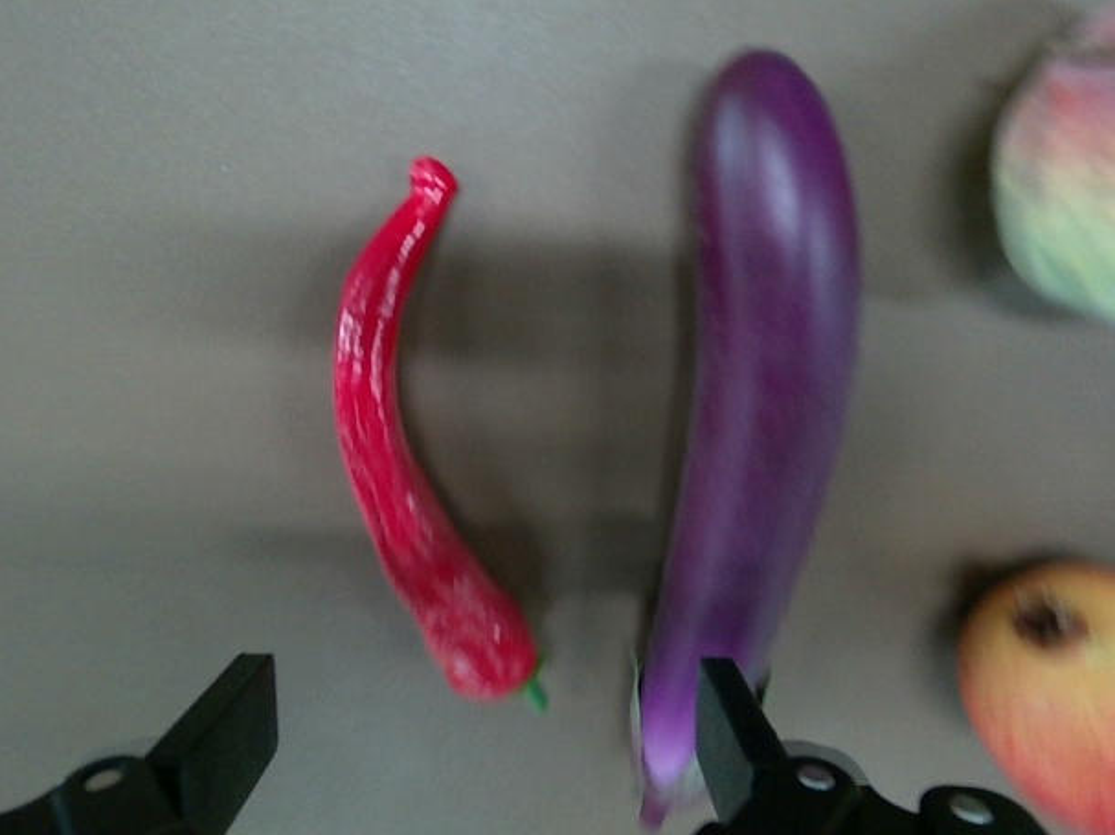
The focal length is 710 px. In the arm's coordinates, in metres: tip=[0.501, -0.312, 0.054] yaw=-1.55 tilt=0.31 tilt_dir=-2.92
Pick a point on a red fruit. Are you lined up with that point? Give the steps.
Red fruit: at (1042, 690)
Spot straight below the gripper: (485, 526)
Error right in the image ≈ 0.164 m
Error up in the image ≈ -0.044 m
Image right, in the arm's axes = (cos(yaw), sin(yaw)) = (cos(-1.55), sin(-1.55)) = (0.021, -1.000)
Image up, in the arm's axes = (-sin(yaw), cos(yaw)) = (1.000, 0.021)
Move = error right · image right + error up · image up = 0.164 · (0.021, -1.000) + (-0.044) · (1.000, 0.021) = (-0.041, -0.165) m
New position = tip + move = (0.501, -0.312) + (-0.041, -0.165) = (0.460, -0.477) m
Distance to move = √((-0.041)² + (-0.165)²) = 0.170 m
Lined up (within 0.02 m)? 0.170 ≥ 0.02, so no
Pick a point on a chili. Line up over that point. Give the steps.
Chili: at (401, 452)
Spot straight below the gripper: (485, 526)
Error right in the image ≈ -0.021 m
Error up in the image ≈ 0.032 m
Image right, in the arm's axes = (cos(yaw), sin(yaw)) = (cos(-1.55), sin(-1.55)) = (0.021, -1.000)
Image up, in the arm's axes = (-sin(yaw), cos(yaw)) = (1.000, 0.021)
Move = error right · image right + error up · image up = -0.021 · (0.021, -1.000) + 0.032 · (1.000, 0.021) = (0.032, 0.022) m
New position = tip + move = (0.501, -0.312) + (0.032, 0.022) = (0.533, -0.290) m
Distance to move = √(0.032² + 0.022²) = 0.039 m
Lined up to begin with (within 0.02 m)? 0.039 ≥ 0.02, so no
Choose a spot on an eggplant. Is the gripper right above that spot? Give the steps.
Eggplant: at (757, 415)
Spot straight below the gripper: (485, 526)
Error right in the image ≈ 0.071 m
Error up in the image ≈ 0.047 m
Image right, in the arm's axes = (cos(yaw), sin(yaw)) = (cos(-1.55), sin(-1.55)) = (0.021, -1.000)
Image up, in the arm's axes = (-sin(yaw), cos(yaw)) = (1.000, 0.021)
Move = error right · image right + error up · image up = 0.071 · (0.021, -1.000) + 0.047 · (1.000, 0.021) = (0.048, -0.070) m
New position = tip + move = (0.501, -0.312) + (0.048, -0.070) = (0.549, -0.382) m
Distance to move = √(0.048² + (-0.070)²) = 0.085 m
Lined up (within 0.02 m)? 0.085 ≥ 0.02, so no
